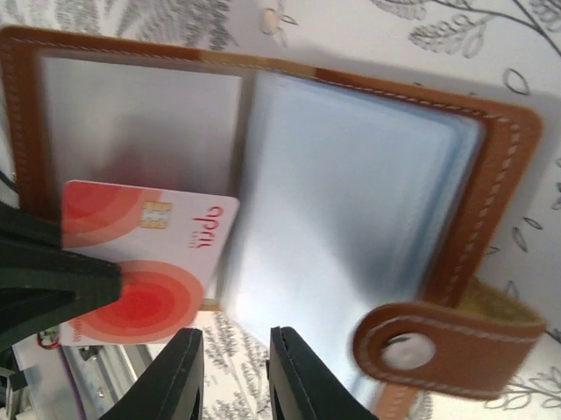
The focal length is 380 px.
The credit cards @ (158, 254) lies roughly 2in from the fingertips.
